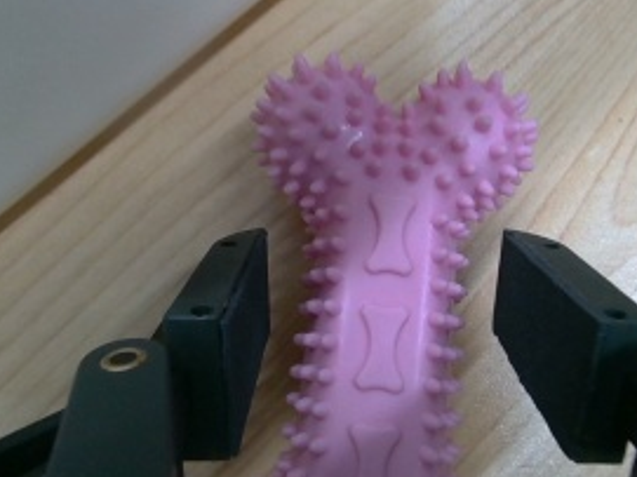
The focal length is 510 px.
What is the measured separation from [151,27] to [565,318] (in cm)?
9.6

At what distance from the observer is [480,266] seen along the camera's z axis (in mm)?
121

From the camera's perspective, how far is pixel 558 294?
0.07 meters

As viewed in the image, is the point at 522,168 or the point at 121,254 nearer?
the point at 522,168

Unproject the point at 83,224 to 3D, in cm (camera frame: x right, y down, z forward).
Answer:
(-5.7, -0.3, 12.7)

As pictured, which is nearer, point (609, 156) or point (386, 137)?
point (386, 137)

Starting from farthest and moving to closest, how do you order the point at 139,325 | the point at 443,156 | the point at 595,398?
1. the point at 139,325
2. the point at 443,156
3. the point at 595,398

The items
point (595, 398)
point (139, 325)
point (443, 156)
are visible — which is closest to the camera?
point (595, 398)

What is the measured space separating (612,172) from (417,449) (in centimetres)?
9.1

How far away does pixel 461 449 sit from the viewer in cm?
11.3

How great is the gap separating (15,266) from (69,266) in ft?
0.04

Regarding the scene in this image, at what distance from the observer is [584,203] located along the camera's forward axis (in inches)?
4.82

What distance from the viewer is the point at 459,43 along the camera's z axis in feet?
0.44

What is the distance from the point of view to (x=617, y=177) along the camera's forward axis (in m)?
0.12

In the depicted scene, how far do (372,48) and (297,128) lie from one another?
2.41 inches

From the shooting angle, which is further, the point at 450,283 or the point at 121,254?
the point at 121,254

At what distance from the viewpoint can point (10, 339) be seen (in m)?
0.12

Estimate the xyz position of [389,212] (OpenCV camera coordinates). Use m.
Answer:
(0.011, -0.004, 0.080)

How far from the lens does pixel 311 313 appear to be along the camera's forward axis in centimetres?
8.0

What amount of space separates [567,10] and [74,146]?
13.0 centimetres

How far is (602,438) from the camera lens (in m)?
0.07

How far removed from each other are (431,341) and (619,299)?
0.03 metres

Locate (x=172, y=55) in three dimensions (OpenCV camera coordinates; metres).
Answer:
(-0.033, -0.042, 0.118)
